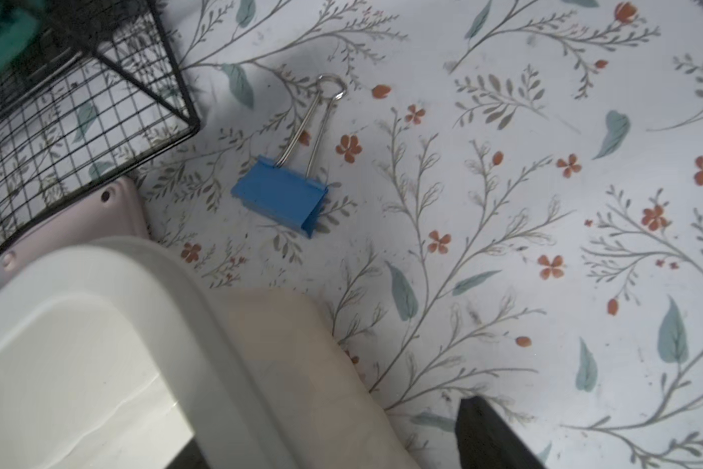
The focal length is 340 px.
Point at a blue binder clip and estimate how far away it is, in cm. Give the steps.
Location: (277, 192)
Edge pixels: (269, 217), (336, 75)
Span in pixels = √((336 − 269)² + (217 − 75)²) = 157 px
True span ≈ 9.7 cm
Distance = focal length × true span / span in pixels = 340 × 9.7 / 157 = 21.0 cm
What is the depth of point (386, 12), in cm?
22.1
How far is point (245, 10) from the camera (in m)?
0.240
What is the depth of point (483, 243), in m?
0.199
